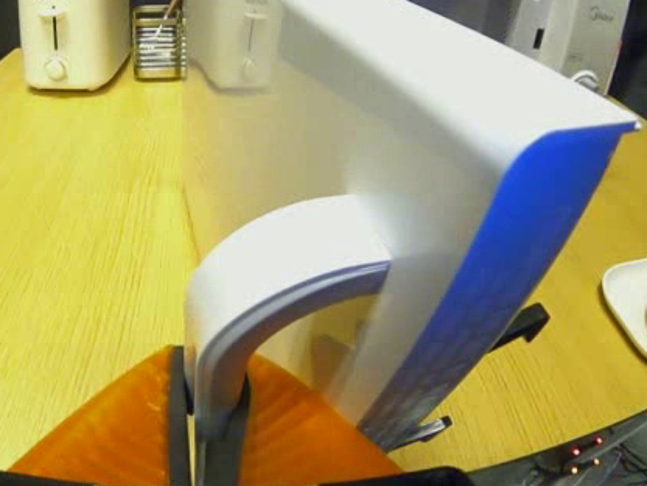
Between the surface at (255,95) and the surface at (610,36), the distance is 15.3in.
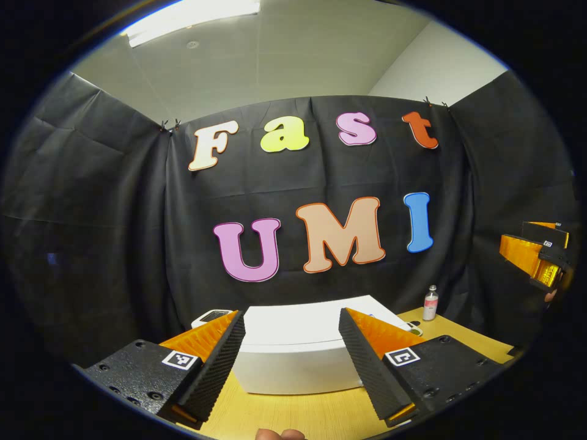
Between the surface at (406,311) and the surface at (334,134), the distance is 39.2in.
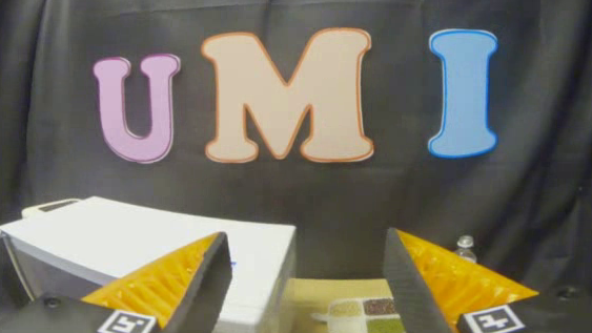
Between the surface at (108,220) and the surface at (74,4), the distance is 29.8in.
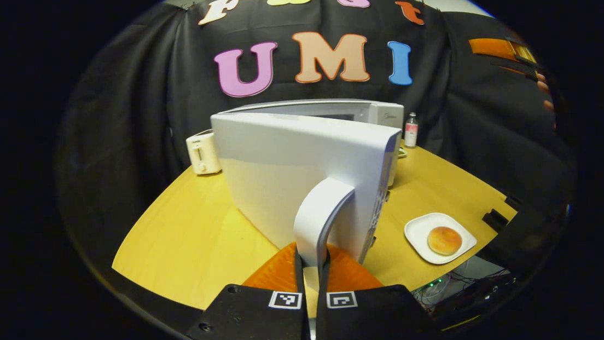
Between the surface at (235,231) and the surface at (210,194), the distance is 7.6in.
